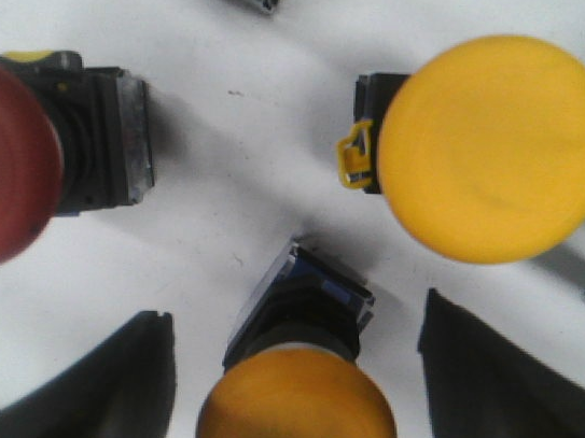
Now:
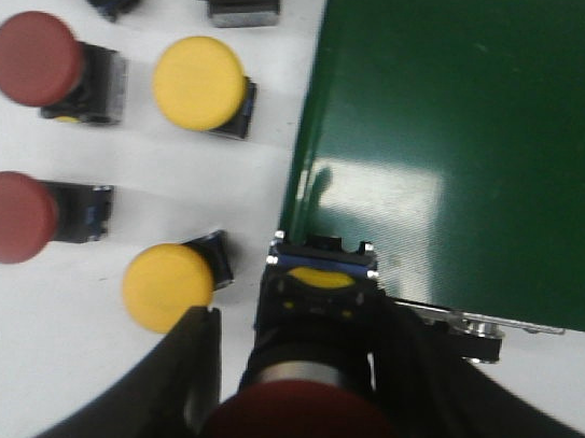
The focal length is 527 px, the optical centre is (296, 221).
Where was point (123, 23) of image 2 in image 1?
out of view
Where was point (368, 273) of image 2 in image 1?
moved
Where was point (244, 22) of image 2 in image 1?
out of view
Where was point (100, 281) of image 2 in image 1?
[225, 93]
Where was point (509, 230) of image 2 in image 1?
out of view
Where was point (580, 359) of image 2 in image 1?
out of view
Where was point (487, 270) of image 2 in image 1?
out of view
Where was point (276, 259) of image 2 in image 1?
moved
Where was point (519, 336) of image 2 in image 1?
out of view
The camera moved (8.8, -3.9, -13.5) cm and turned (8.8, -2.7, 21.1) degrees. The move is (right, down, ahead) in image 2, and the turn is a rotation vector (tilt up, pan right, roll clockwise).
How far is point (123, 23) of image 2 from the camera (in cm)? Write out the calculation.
Match in image 1: out of view, so can't triangulate
Estimated depth ≈ 28.9 cm
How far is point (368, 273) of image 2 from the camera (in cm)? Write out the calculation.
Match in image 1: it moved, so can't triangulate
Estimated depth ≈ 13.2 cm
